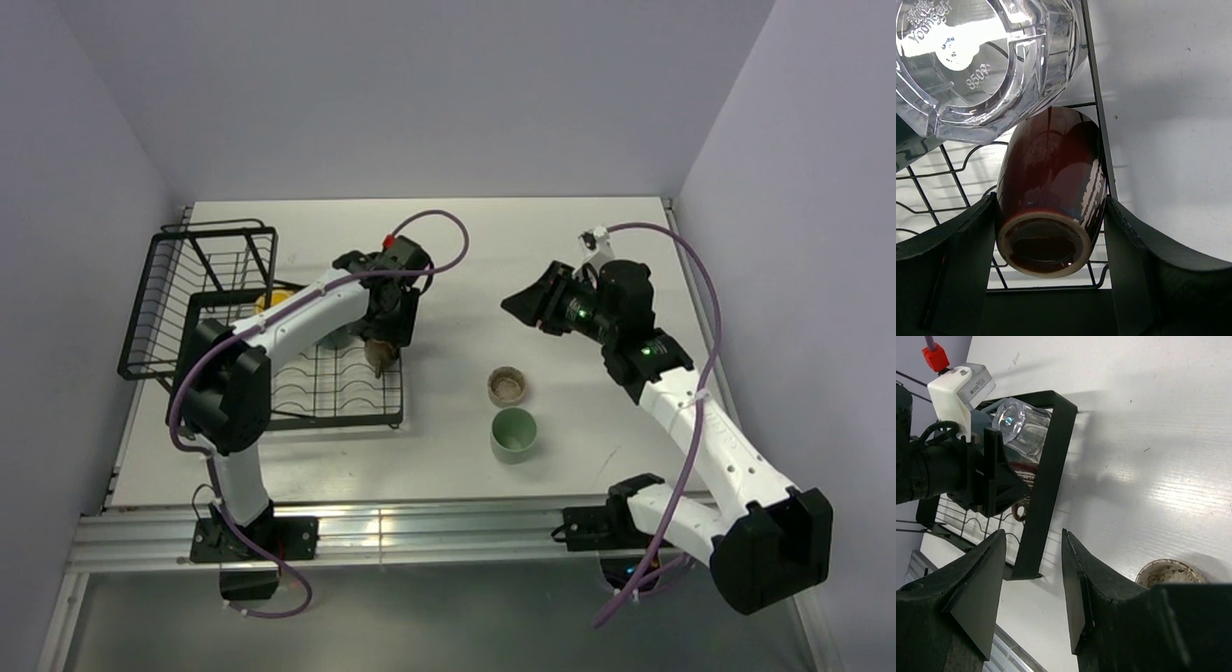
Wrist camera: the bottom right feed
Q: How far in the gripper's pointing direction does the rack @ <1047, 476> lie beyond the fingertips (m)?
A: The rack @ <1047, 476> lies ahead of the gripper tips, along the gripper axis, by 0.204 m.
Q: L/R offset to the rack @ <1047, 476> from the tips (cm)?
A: In the left-right direction, the rack @ <1047, 476> is displaced from the claw by 1.2 cm to the right.
